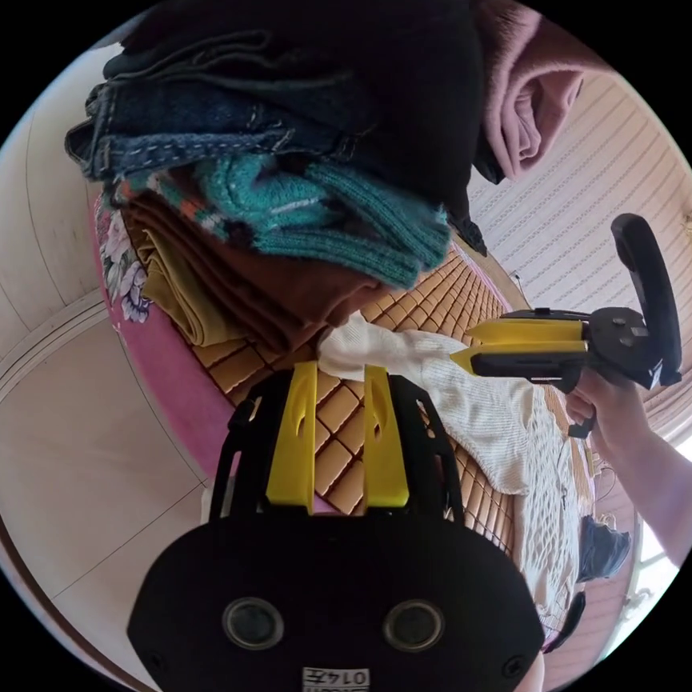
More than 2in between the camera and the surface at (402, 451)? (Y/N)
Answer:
Y
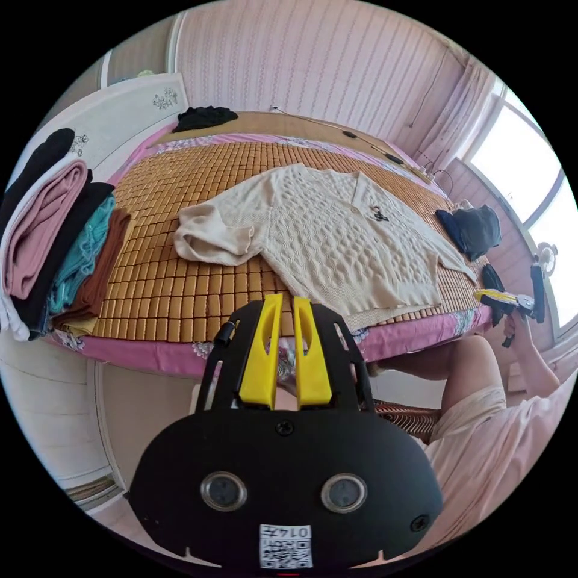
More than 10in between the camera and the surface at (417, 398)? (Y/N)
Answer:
Y
